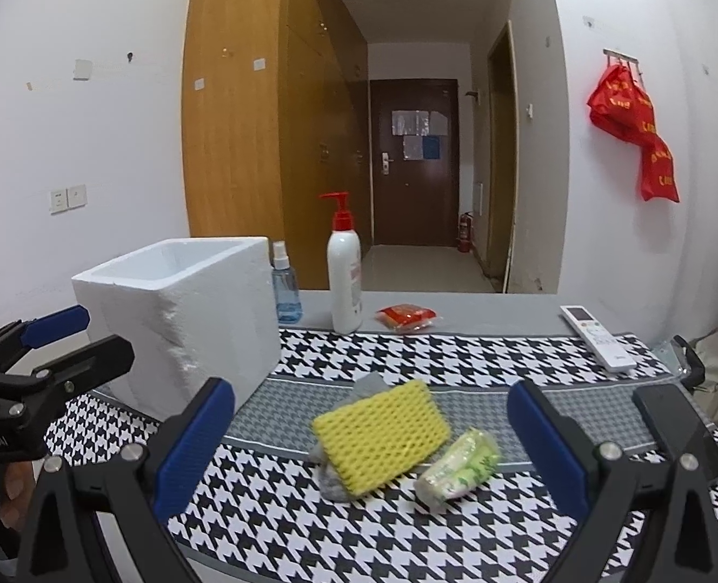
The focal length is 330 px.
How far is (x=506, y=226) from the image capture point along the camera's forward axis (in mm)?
2613

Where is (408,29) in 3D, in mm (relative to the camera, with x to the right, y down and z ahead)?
(511, -2833, 2735)

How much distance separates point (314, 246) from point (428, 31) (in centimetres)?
283.7

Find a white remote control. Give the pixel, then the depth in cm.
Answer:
(598,337), 37.4 cm

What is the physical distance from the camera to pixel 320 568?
0.163 metres

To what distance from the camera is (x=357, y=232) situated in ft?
10.506

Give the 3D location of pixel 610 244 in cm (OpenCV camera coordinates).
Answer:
(109.1, -20.1, 112.8)

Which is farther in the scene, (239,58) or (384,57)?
(384,57)

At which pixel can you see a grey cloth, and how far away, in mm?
(332, 480), 220 mm

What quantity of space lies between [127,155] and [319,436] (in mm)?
1495

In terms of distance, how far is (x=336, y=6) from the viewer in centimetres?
189.3

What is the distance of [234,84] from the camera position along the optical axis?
1.297 m

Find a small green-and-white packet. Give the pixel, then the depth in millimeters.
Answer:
(459, 467), 209 millimeters

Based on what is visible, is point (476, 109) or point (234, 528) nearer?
point (234, 528)

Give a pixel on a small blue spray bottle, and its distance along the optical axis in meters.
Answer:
[286, 291], 0.509 meters

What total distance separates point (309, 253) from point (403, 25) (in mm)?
2754

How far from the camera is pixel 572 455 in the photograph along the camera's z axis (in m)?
0.063

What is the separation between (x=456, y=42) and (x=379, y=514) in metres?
4.287

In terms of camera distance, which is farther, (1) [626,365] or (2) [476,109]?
(2) [476,109]

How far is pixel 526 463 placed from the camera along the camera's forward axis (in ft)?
0.763

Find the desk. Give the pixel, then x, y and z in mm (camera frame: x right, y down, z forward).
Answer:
[478, 350], at (157, 79, 415)

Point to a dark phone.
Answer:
[678, 431]

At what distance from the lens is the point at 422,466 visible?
9.80 inches
